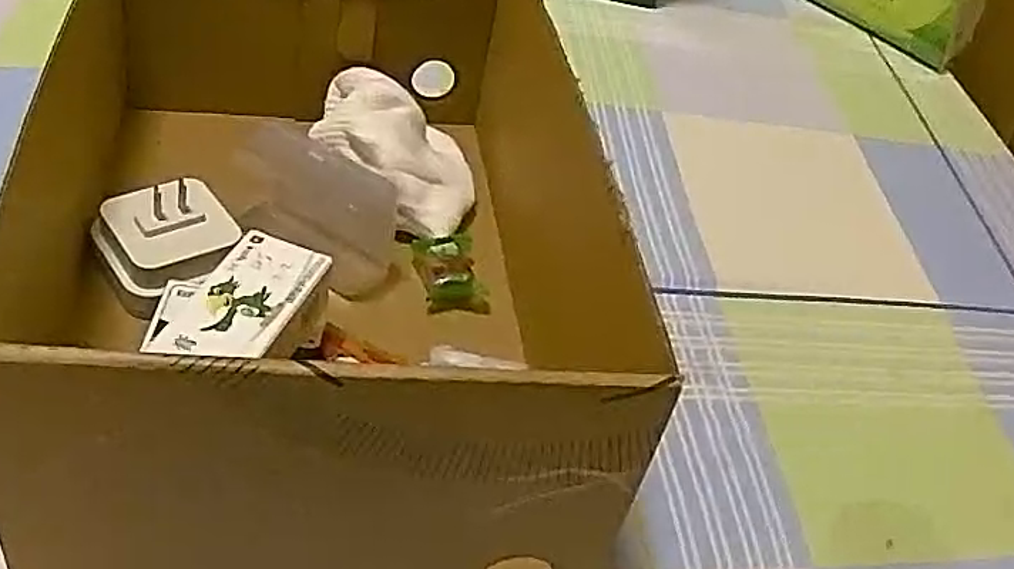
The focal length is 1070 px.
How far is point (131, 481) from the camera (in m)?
0.32
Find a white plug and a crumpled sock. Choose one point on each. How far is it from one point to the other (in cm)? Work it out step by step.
White plug: at (157, 238), depth ~ 48.1 cm
Crumpled sock: at (399, 138), depth ~ 52.4 cm
Offset in the image plane ~ 12.5 cm
Depth offset = 52.4 - 48.1 = 4.3 cm
Straight-line distance = sqrt(offset in the image plane**2 + depth offset**2) = sqrt(12.5**2 + 4.3**2) = 13.2 cm
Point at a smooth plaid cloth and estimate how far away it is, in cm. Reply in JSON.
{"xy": [883, 195], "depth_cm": 61.9}
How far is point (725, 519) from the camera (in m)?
0.43
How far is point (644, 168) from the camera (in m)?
0.61
